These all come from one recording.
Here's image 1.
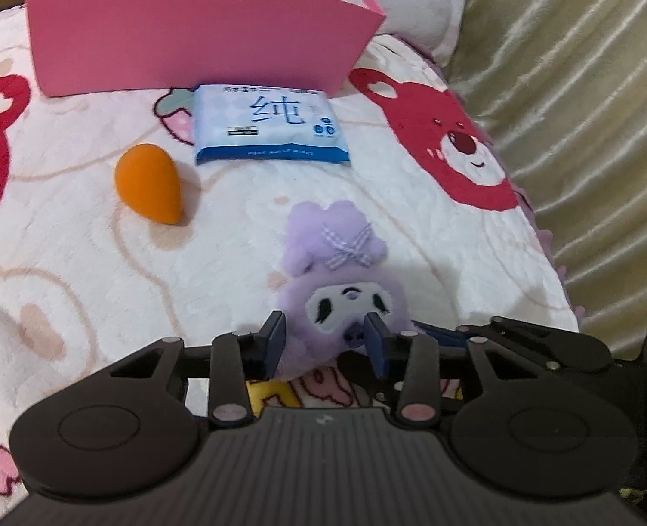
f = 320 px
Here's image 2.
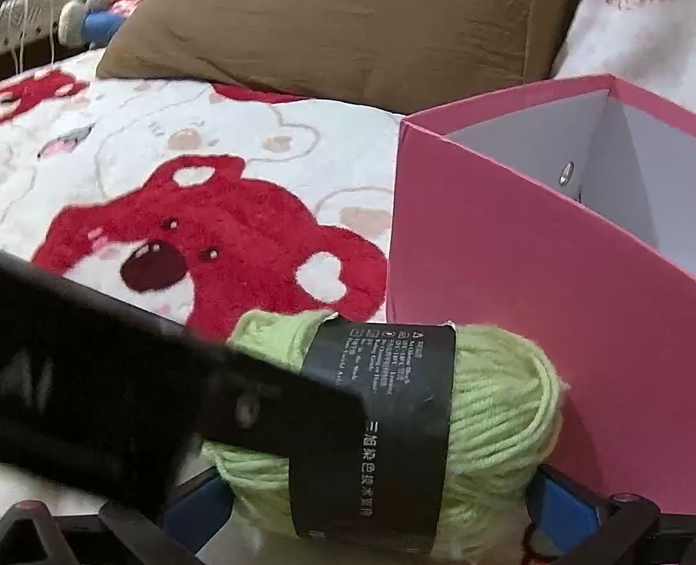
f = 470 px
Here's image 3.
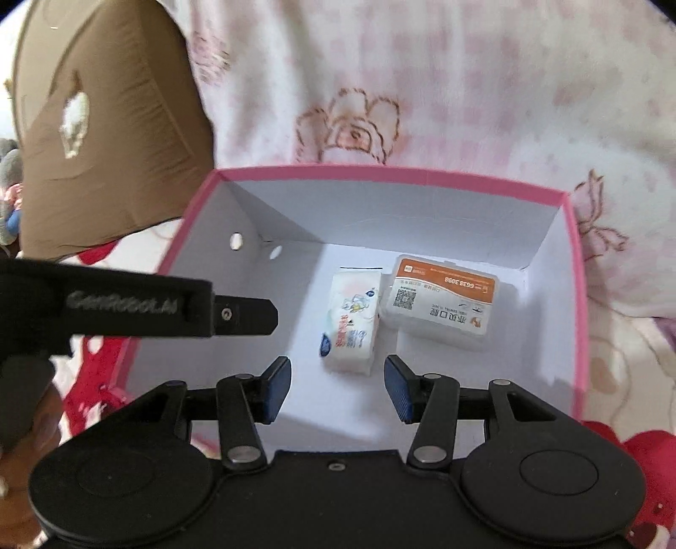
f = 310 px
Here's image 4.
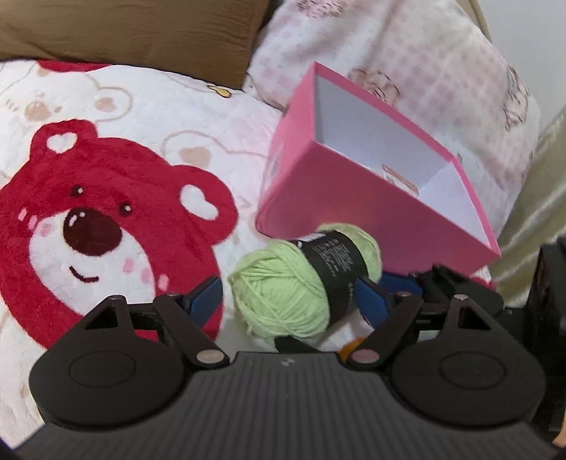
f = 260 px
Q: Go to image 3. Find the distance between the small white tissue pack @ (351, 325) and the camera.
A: 9.7 in.
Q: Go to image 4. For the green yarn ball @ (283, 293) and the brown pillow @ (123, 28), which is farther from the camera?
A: The brown pillow.
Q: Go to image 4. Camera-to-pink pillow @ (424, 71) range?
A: 13.2 in.
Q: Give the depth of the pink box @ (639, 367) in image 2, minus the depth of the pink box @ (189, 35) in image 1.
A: -2.1 in.
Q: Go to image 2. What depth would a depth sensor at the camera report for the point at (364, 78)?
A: 16.8 in.
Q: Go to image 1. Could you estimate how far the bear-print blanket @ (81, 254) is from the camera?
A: 5.8 in.
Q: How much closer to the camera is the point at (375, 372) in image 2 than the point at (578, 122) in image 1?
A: 12.6 in.
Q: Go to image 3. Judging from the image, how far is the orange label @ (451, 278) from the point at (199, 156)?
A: 12.3 in.
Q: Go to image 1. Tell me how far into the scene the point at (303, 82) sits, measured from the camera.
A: 10.1 in.
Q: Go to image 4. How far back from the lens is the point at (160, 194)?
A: 8.3 in.
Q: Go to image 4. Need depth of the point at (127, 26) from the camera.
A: 9.5 in.
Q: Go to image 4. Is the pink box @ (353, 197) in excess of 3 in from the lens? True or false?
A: True.
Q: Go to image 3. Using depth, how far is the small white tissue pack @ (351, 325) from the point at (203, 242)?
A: 5.6 in.
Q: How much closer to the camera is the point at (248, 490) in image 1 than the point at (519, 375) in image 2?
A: 3.0 in.
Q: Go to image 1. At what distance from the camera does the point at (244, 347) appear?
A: 4.1 in.
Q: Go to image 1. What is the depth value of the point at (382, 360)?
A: 4.3 in.
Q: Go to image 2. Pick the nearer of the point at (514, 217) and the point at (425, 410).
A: The point at (425, 410).
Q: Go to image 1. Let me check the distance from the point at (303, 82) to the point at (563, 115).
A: 21.9 in.
